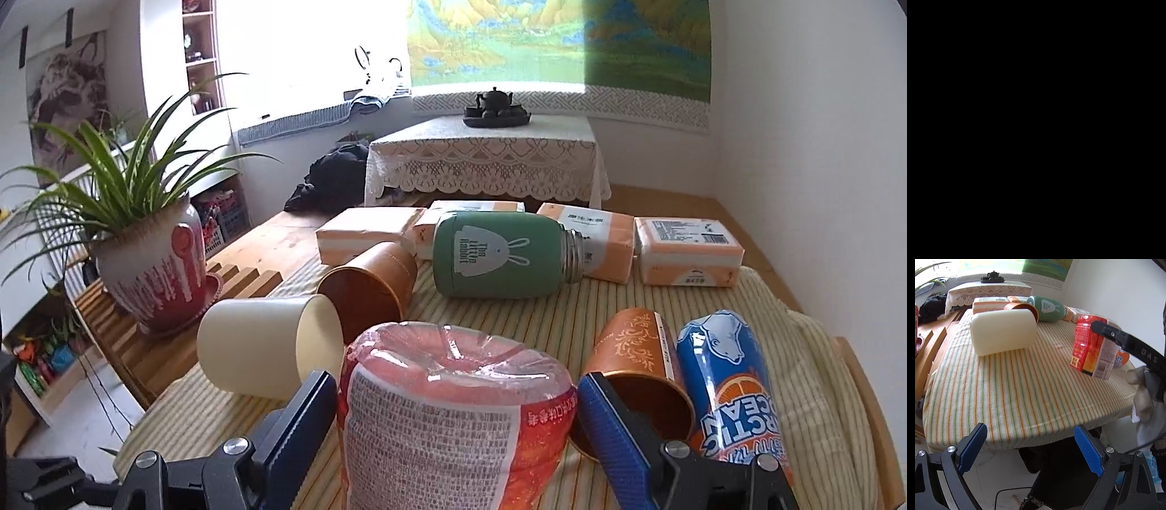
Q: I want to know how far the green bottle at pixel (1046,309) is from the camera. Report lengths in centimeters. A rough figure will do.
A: Around 28 cm.
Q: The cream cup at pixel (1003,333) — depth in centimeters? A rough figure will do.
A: It's 15 cm away.
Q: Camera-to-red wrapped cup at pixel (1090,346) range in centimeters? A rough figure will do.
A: I'd estimate 16 cm.
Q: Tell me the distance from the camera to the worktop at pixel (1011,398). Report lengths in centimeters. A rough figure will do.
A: Around 15 cm.
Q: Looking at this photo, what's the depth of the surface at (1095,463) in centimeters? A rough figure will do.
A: It's roughly 6 cm from the lens.
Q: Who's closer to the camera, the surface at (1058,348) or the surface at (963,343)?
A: The surface at (963,343).
